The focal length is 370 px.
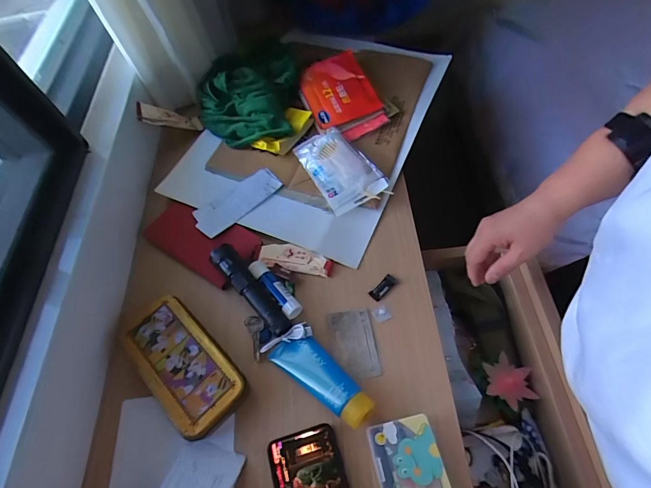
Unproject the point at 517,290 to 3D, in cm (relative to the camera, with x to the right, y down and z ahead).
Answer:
(28.0, 6.8, 54.1)

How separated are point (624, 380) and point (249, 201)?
49.6cm

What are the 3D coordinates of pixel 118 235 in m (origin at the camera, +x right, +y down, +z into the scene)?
(-0.327, -0.013, 0.586)

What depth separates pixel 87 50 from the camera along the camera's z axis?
66.4cm

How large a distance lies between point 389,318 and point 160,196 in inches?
16.52

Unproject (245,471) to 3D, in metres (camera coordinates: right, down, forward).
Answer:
(-0.092, 0.261, 0.426)

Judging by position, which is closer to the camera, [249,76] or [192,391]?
[192,391]

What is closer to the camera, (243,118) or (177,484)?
(177,484)

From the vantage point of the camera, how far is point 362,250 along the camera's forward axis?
1.804ft

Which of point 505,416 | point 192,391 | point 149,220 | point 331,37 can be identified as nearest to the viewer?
point 192,391

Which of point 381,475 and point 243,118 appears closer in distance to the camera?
point 381,475

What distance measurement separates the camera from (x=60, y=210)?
562 mm

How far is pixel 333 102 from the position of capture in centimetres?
66.3

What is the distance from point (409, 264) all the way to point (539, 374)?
23.5cm

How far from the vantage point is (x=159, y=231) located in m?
0.59

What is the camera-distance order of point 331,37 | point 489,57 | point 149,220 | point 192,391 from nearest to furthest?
1. point 192,391
2. point 149,220
3. point 331,37
4. point 489,57

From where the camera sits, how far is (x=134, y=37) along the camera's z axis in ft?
2.00

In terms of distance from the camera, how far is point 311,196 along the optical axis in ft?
1.97

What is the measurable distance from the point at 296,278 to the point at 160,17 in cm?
47.7

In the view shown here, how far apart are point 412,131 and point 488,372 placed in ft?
1.33

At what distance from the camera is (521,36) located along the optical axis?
98.4 cm

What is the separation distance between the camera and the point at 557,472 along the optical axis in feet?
1.58

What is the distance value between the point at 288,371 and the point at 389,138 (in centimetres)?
41.2
